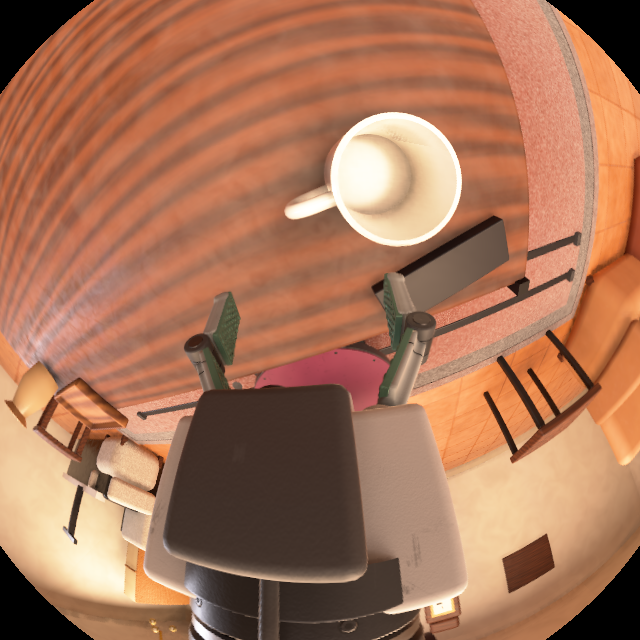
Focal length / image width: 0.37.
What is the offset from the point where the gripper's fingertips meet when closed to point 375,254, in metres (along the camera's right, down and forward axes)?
(0.066, -0.056, 0.079)

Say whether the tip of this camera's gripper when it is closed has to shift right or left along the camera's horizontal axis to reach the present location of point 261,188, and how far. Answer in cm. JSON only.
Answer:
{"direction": "left", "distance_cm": 4.5}

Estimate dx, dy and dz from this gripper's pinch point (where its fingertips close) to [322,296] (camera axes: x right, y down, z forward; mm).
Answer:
(11, -13, 106)

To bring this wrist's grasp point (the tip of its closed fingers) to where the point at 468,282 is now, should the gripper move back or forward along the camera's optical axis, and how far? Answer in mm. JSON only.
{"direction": "forward", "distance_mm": 84}

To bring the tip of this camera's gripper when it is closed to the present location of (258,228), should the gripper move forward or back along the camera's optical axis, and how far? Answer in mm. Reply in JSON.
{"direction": "forward", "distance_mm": 54}

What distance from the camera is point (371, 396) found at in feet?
2.43

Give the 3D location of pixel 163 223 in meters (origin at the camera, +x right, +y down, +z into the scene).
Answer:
(-0.163, -0.101, 0.194)

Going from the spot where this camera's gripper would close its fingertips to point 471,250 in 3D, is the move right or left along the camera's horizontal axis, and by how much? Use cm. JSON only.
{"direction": "right", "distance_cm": 17.6}

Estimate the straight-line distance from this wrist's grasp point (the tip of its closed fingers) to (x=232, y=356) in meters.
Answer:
0.06

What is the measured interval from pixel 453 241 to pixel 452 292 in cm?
6.1

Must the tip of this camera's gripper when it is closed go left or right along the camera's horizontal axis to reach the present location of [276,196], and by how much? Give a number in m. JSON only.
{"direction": "left", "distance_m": 0.032}

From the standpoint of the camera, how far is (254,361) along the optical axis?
320mm

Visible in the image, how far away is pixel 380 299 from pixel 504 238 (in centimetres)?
17.4

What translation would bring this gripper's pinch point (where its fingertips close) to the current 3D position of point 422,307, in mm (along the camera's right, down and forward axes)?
(129, -2, 102)

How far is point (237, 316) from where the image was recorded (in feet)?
0.54

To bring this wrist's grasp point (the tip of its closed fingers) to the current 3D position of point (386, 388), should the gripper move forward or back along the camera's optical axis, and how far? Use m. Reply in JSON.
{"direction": "back", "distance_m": 0.077}

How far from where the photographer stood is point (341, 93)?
0.448 feet

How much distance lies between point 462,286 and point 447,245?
0.06 metres

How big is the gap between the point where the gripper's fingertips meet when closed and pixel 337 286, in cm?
10.6

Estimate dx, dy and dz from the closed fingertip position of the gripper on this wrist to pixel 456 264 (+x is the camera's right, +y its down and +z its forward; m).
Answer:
(0.159, -0.048, 0.069)
